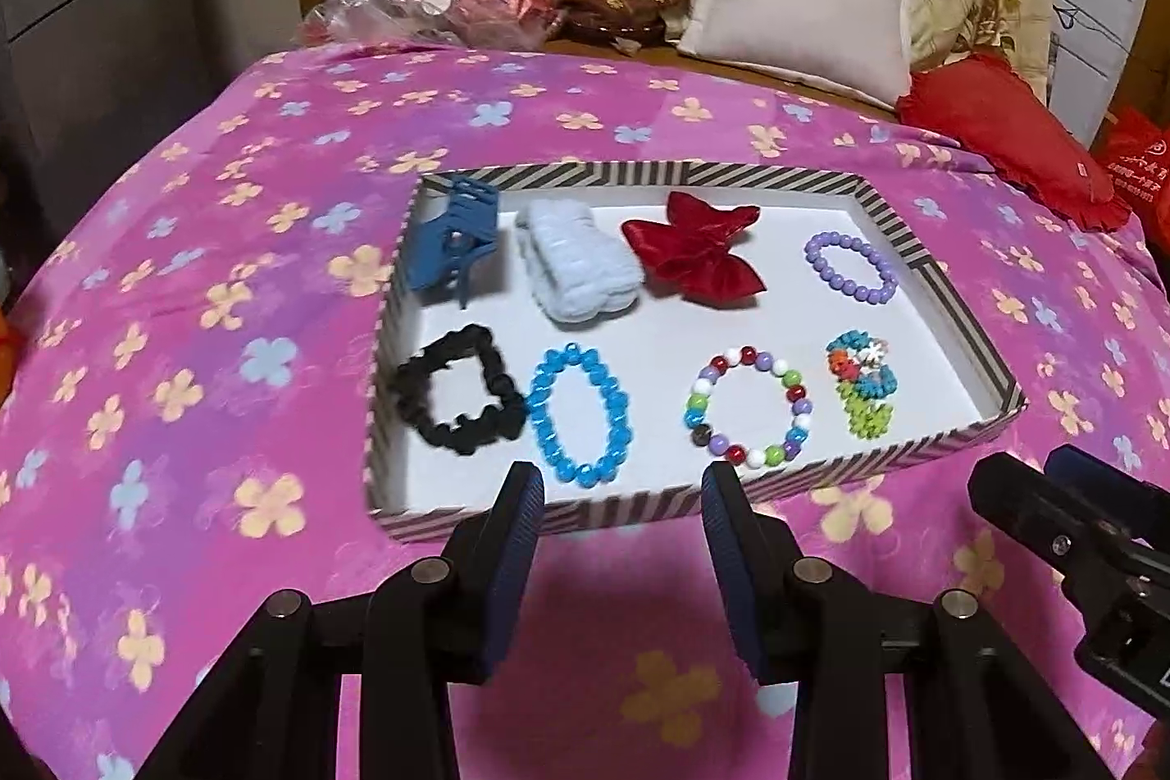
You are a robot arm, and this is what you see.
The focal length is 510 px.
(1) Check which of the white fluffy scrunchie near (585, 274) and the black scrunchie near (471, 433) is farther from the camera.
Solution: The more distant is the white fluffy scrunchie.
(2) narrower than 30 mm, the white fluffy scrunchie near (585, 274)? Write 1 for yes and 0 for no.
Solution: 0
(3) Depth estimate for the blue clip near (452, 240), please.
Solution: 23.9 cm from the camera.
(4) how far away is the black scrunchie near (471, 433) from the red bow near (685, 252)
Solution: roughly 15.1 cm
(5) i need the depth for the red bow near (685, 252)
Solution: It's roughly 27.8 cm from the lens.
